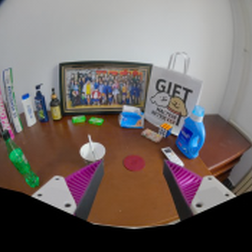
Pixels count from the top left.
Q1. depth of the light blue box at [131, 117]
(in millimetres)
A1. 723 millimeters.

Q2. Estimate, in the real 3D scene, the distance from the surface at [95, 84] to the small red round coaster at [133, 163]. (in millimetres)
A2. 534 millimeters.

Q3. How much farther off is the white gift bag at [172, 95] than the blue jug-like bottle at [192, 133]? (in millimetres)
A3. 119 millimeters.

Q4. What depth would a depth sensor at the camera report for the brown wooden table at [131, 196]? (in millimetres)
A4. 392 millimeters.

Q5. closest to cam between the surface at [114, 219] and the white cup at [92, 150]?
A5. The surface at [114, 219].

